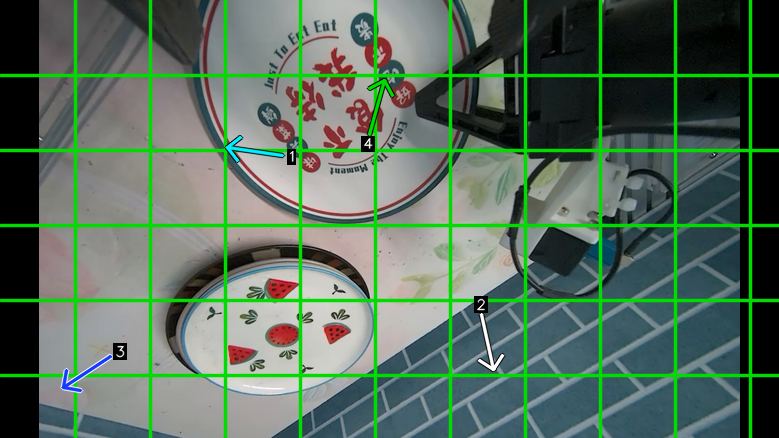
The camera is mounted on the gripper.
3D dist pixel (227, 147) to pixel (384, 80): 132 mm
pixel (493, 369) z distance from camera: 480 mm
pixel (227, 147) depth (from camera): 225 mm
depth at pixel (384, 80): 235 mm
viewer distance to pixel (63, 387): 312 mm
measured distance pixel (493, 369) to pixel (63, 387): 564 mm
